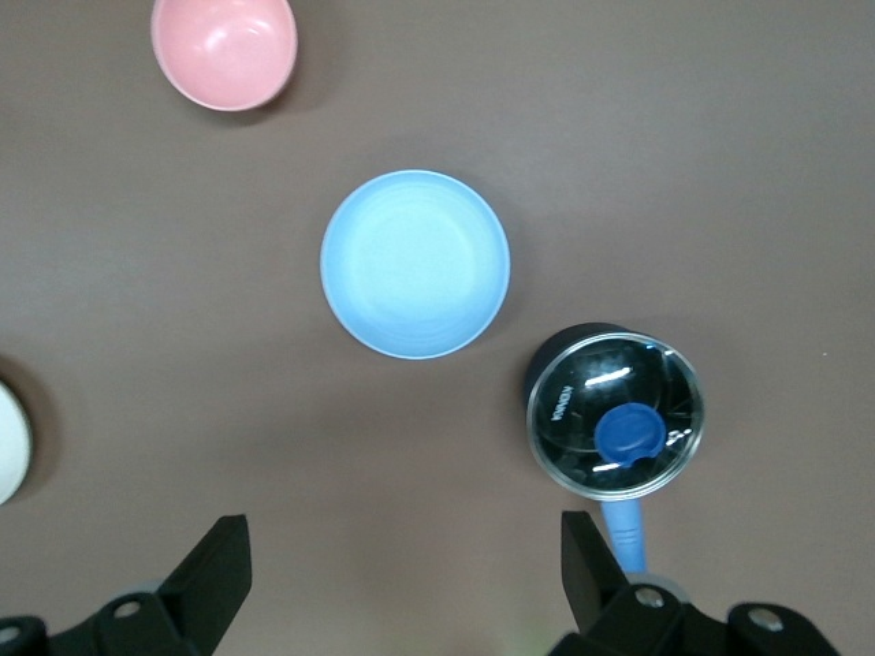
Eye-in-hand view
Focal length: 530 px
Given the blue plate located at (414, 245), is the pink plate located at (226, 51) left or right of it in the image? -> Left.
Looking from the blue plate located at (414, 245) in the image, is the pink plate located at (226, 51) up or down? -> Up.
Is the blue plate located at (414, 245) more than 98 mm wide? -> Yes.
